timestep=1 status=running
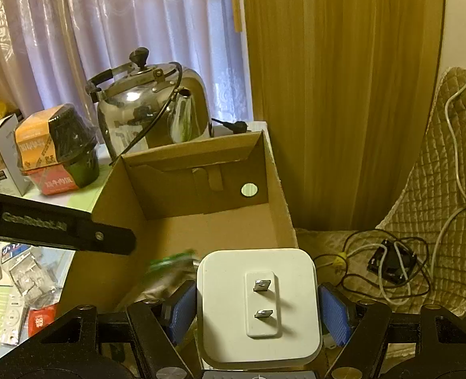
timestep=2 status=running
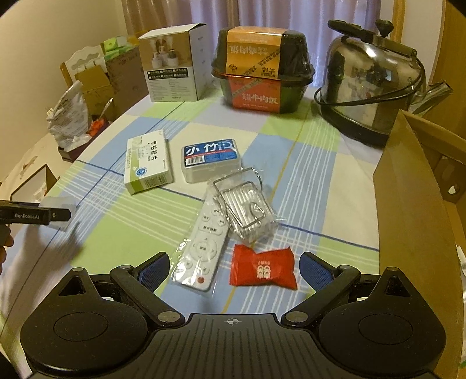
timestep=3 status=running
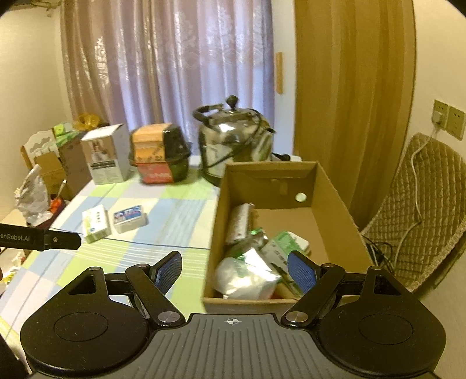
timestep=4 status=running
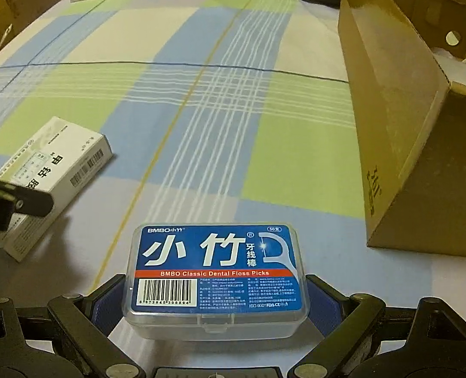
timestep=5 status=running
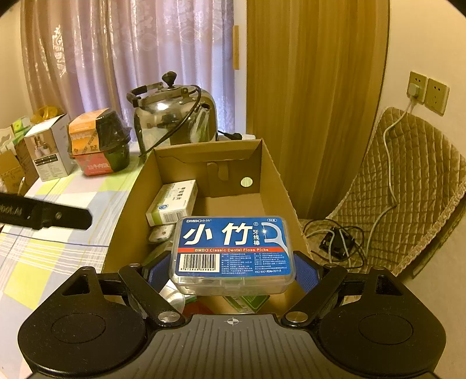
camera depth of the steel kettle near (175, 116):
17.8 inches
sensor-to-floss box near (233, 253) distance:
4.7 inches
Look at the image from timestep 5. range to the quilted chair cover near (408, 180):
18.1 inches
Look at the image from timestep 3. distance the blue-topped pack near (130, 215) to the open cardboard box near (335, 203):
18.3 inches
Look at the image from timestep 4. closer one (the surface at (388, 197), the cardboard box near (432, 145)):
The cardboard box near (432, 145)
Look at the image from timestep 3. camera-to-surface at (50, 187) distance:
41.8 inches
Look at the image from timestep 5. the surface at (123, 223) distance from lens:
9.9 inches
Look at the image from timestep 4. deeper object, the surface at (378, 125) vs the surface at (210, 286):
The surface at (378, 125)
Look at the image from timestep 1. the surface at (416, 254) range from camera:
26.5 inches
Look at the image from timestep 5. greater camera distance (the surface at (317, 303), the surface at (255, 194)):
The surface at (255, 194)
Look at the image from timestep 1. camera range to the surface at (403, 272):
25.6 inches
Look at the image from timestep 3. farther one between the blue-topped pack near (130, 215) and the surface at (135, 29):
The surface at (135, 29)
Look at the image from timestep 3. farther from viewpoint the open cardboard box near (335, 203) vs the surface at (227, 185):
The surface at (227, 185)
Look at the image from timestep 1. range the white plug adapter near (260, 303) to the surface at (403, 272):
27.5 inches
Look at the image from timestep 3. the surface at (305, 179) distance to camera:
19.1 inches
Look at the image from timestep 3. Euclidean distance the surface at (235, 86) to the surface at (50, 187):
57.2 inches
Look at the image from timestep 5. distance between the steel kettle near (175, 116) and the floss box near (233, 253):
16.5 inches
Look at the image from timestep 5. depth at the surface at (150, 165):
14.4 inches
